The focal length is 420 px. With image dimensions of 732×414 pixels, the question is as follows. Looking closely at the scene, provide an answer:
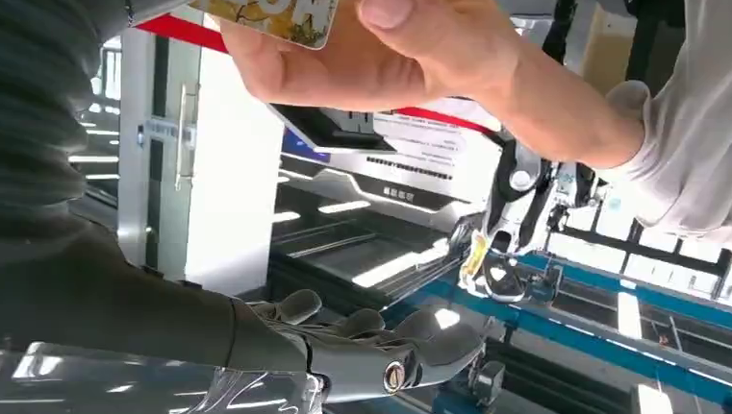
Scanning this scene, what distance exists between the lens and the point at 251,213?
12.641ft

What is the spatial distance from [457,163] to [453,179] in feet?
0.968

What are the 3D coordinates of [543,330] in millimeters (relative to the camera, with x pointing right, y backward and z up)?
(1816, -4206, -1268)

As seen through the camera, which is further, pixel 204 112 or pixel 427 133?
pixel 427 133

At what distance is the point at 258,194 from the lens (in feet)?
12.714

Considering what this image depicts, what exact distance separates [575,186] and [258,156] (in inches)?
117.39

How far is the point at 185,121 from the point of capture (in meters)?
3.170

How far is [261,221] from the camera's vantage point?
3999mm

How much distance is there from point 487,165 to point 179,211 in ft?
18.263

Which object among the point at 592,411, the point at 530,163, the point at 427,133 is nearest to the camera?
the point at 530,163

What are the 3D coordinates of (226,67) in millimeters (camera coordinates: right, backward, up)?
(-1081, -3247, 1082)

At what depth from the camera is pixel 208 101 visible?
124.39 inches

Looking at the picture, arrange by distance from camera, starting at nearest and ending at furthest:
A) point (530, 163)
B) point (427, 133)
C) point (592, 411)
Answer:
1. point (530, 163)
2. point (592, 411)
3. point (427, 133)

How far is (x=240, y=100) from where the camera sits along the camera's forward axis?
11.288 feet

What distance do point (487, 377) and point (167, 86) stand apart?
3.106m

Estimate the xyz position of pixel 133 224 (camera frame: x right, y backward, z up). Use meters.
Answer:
(-2.159, -3.847, -0.161)

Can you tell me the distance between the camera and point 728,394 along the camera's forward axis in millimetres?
3370

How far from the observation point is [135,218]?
382.1 cm

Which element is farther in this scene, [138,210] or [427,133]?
[427,133]

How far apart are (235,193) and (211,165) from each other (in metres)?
0.373

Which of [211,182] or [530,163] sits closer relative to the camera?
[530,163]

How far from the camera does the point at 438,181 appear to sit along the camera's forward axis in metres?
7.980

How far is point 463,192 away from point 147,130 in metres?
5.579
